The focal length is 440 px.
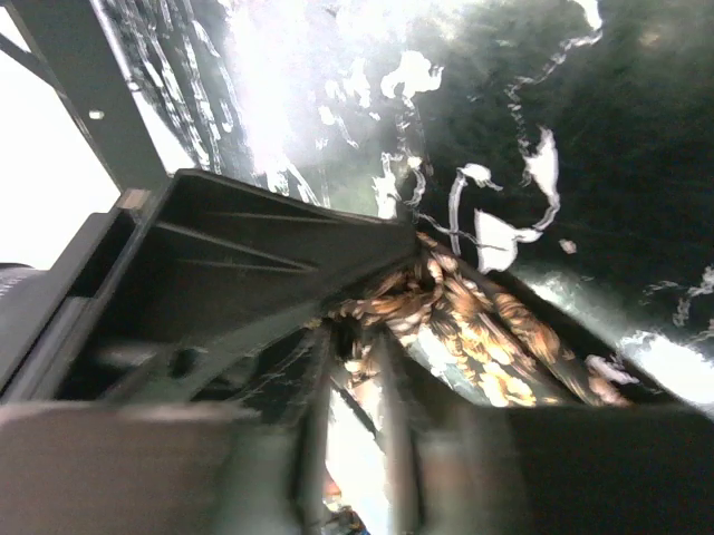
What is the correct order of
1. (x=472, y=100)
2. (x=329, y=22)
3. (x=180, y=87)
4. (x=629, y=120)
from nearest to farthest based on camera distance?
(x=629, y=120)
(x=472, y=100)
(x=329, y=22)
(x=180, y=87)

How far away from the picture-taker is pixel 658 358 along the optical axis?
9.3 centimetres

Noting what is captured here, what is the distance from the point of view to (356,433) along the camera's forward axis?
414 millimetres

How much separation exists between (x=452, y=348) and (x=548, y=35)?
0.345ft

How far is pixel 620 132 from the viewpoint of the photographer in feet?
0.25

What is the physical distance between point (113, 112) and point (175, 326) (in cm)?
34.8

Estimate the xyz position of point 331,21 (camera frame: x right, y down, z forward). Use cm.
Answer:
(-0.9, -7.4, 12.8)

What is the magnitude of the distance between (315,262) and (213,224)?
3.6 cm

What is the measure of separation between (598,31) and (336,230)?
0.09 metres

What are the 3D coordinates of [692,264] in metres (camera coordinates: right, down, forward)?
(0.059, -0.001, 0.077)

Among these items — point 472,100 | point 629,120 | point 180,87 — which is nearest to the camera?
point 629,120

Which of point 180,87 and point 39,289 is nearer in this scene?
point 39,289

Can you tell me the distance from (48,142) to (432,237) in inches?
30.46

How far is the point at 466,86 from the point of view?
9.9 centimetres

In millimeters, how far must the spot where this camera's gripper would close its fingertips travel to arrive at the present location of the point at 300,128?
90

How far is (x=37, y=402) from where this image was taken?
0.09 metres

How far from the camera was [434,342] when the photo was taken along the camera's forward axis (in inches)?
6.59

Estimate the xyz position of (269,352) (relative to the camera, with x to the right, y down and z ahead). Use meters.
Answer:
(-0.034, 0.030, 0.162)

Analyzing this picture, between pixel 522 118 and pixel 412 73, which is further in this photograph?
pixel 412 73

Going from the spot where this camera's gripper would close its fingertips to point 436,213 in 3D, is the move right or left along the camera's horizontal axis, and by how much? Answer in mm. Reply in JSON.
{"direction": "right", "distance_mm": 25}

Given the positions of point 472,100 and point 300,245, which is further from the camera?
point 300,245

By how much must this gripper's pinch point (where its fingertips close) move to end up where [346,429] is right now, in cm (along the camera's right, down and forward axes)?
(-1.4, 14.2, 29.9)

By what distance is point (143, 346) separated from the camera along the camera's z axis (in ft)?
0.35

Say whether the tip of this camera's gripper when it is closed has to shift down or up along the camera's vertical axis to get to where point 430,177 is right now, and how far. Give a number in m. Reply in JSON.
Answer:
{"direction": "up", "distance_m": 0.047}

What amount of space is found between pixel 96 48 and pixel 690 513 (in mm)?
435

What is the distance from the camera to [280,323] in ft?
0.40

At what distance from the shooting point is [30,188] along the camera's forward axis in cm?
70.9
